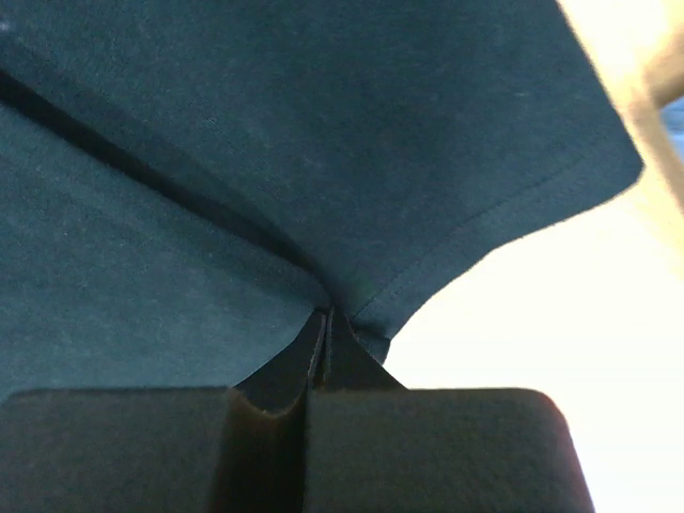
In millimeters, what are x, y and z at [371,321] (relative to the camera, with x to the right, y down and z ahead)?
(11, 24, 164)

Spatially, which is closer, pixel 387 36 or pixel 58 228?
pixel 387 36

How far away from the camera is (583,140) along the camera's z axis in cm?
12.6

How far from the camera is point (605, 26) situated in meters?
0.11

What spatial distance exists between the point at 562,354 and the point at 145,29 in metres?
0.23

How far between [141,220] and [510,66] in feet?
0.37

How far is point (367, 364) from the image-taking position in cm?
9.2

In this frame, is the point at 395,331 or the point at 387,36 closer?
the point at 387,36

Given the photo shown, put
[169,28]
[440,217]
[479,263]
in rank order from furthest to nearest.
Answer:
[479,263], [440,217], [169,28]

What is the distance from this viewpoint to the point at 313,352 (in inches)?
3.95

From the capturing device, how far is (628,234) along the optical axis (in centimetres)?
16.5

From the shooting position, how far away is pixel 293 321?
0.16 metres

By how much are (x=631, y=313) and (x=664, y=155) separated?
92mm

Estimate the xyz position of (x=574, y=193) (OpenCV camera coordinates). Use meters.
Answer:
(0.076, -0.022, 0.138)

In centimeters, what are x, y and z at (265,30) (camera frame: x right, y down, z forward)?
(-1.8, -5.4, 9.8)

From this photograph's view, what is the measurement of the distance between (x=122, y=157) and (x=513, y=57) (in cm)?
10.8

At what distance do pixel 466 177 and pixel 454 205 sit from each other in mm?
10

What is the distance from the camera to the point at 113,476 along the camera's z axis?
3.0cm

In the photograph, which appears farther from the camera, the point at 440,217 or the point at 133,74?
the point at 440,217

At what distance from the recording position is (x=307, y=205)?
0.13 metres

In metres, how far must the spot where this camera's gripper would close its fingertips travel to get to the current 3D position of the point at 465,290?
0.06

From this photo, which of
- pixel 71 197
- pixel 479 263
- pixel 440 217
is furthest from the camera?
pixel 479 263

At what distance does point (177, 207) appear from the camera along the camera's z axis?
12.5cm

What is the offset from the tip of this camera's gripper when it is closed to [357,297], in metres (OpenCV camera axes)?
(0.010, -0.005, 0.006)

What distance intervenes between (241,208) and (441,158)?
6.3 cm

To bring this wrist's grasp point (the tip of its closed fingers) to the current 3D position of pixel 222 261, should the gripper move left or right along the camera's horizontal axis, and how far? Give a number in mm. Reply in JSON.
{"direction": "left", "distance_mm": 35}

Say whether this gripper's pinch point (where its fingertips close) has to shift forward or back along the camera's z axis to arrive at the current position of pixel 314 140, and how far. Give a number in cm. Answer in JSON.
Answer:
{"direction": "back", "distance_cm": 3.0}
